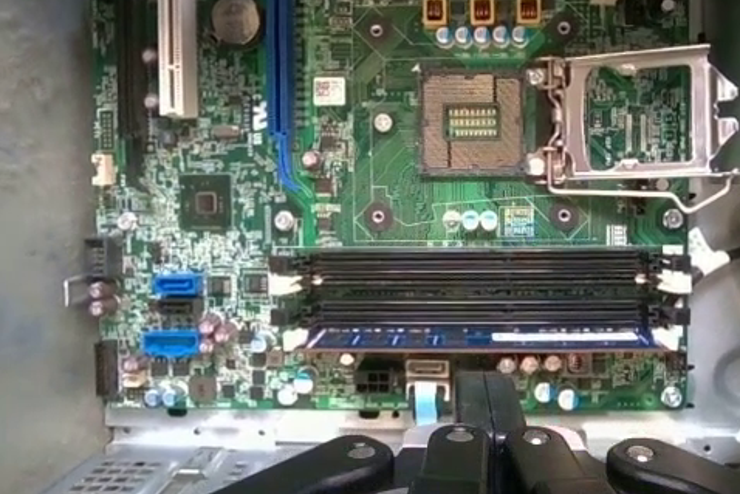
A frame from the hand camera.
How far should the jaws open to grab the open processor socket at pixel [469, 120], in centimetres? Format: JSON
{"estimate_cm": 4}
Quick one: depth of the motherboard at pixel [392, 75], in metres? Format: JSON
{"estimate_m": 0.25}
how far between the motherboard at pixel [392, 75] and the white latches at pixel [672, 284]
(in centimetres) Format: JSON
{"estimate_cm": 14}
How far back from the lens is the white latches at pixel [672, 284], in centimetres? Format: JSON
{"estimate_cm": 23}
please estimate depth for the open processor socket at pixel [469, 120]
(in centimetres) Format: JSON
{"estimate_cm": 25}
